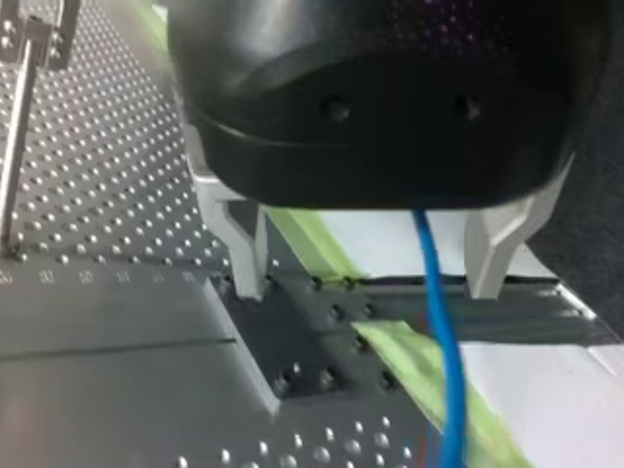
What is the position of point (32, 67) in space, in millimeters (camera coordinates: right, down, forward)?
(-125, -75, 271)

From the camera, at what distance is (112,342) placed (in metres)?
0.294

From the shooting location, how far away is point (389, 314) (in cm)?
41.7

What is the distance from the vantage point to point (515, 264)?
0.604 meters

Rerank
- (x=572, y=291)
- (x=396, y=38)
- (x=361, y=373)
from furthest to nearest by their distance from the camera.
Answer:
(x=572, y=291)
(x=361, y=373)
(x=396, y=38)

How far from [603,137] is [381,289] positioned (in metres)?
0.312

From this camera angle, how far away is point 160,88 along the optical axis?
1.989 ft

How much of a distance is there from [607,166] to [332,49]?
23.35 inches

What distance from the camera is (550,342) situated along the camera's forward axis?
488 mm

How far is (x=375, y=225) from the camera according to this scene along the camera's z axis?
539mm

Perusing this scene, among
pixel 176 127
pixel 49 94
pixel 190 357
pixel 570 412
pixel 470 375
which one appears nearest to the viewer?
pixel 190 357

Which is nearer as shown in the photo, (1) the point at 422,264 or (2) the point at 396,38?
(2) the point at 396,38

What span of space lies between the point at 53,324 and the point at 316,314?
0.158 metres

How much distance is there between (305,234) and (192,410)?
21.3 cm

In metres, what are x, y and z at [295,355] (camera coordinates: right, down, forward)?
(-0.009, 0.069, 0.332)

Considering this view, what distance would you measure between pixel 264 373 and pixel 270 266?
0.111 meters

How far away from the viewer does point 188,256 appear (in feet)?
1.250

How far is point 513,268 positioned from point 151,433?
0.434m

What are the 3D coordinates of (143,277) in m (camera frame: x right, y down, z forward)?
(-0.098, 0.026, 0.346)

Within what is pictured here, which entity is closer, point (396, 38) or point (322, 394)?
point (396, 38)

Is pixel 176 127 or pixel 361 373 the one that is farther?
pixel 176 127

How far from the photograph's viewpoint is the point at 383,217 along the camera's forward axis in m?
0.560

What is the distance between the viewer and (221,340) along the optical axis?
32.7 centimetres
